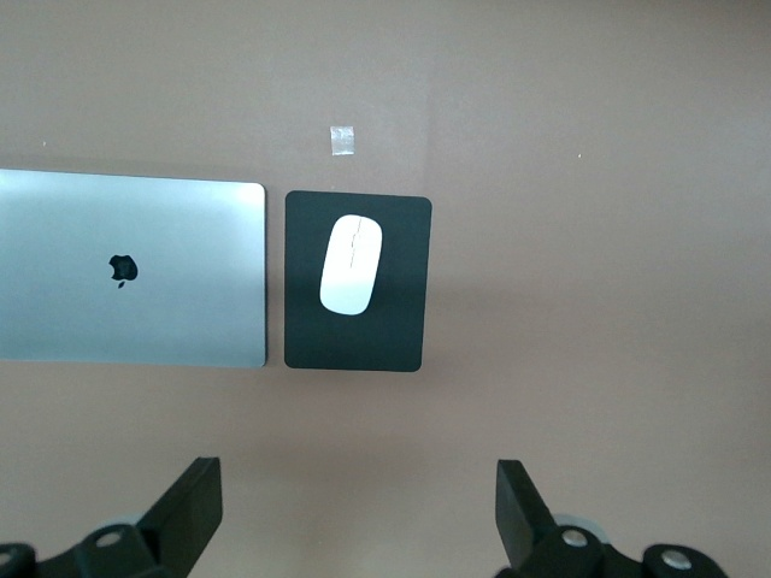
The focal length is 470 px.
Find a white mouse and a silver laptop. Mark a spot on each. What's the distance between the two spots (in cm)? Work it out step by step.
White mouse: at (354, 246), depth: about 51.1 cm
Silver laptop: at (127, 270), depth: about 51.6 cm
Difference in the image plane: about 25.5 cm
Depth difference = 51.6 - 51.1 = 0.5 cm
Distance = sqrt(difference in the image plane^2 + depth difference^2) = sqrt(25.5^2 + 0.5^2) = 25.5 cm
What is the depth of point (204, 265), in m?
0.52
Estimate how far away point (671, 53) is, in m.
0.50
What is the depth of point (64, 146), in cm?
49.3
